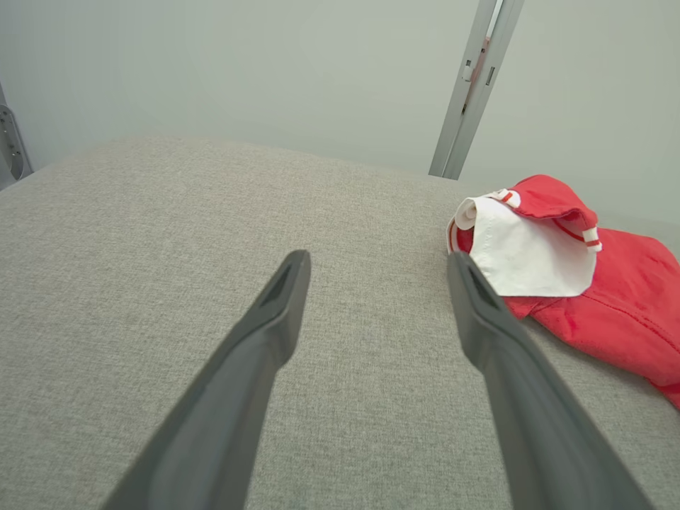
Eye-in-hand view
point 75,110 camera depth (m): 0.77
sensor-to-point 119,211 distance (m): 0.31
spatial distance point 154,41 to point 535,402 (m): 0.86
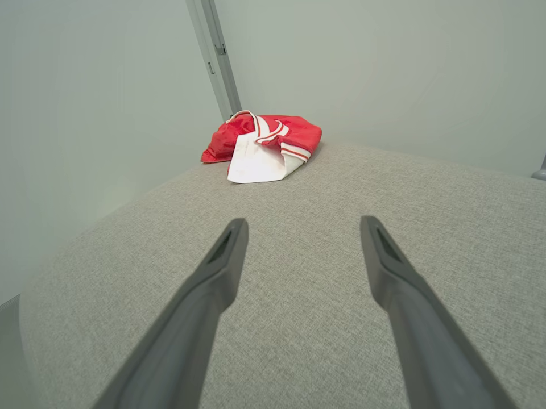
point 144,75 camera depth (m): 0.82
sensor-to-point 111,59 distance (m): 0.75
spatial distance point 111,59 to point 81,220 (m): 0.44
